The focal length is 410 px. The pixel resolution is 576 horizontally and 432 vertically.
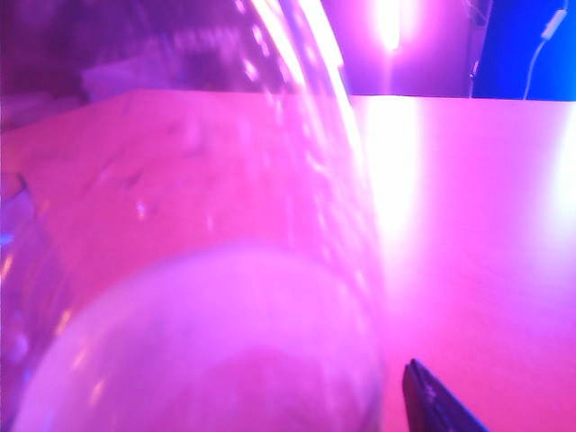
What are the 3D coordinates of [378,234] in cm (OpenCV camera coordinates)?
(7.1, 1.6, 33.9)

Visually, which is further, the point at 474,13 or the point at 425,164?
the point at 474,13

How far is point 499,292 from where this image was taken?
0.870 ft

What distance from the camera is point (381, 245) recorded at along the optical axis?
32.4 centimetres

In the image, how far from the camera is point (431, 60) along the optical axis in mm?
1249

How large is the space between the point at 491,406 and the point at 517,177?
0.274m

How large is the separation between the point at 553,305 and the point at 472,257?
6.1 cm

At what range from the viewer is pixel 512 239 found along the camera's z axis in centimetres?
31.5

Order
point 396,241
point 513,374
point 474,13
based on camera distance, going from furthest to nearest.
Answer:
point 474,13, point 396,241, point 513,374

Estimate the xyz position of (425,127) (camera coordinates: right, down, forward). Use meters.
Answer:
(0.181, -0.120, 0.562)

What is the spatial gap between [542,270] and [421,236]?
86 millimetres

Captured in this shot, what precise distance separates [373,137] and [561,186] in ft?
0.762

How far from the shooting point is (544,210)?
347mm

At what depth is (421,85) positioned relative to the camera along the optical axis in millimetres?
1291

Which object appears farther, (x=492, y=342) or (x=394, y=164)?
(x=394, y=164)

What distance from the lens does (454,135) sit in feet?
1.717

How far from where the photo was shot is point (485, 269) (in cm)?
28.7

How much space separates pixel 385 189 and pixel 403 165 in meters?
0.065

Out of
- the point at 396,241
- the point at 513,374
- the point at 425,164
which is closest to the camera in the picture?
the point at 513,374

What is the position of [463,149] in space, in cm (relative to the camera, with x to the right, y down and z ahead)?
(19.9, -7.5, 47.8)

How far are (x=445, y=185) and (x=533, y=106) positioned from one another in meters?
0.306

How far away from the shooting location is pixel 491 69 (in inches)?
41.41
